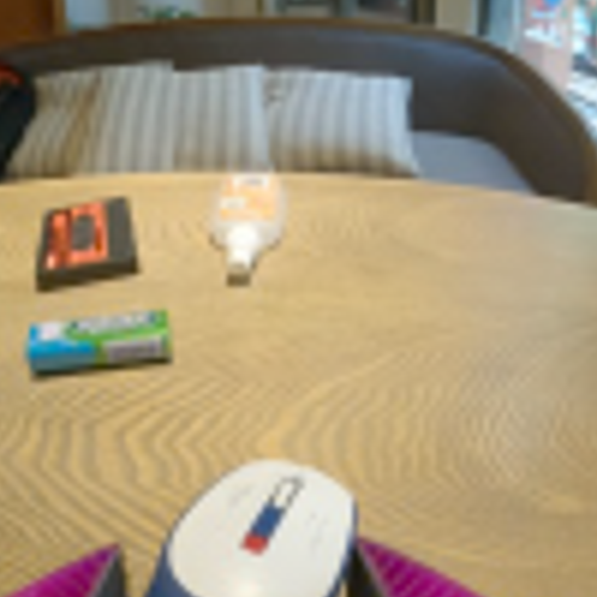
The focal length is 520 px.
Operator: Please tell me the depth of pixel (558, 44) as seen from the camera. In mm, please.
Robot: Approximately 1625 mm.
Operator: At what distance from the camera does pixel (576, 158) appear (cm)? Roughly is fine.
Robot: Approximately 96 cm.
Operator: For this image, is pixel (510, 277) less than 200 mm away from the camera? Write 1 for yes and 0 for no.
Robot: 0
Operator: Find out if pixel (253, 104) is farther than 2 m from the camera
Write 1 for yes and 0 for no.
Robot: 0
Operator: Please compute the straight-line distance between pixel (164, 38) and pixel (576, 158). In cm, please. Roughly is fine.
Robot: Approximately 113 cm.
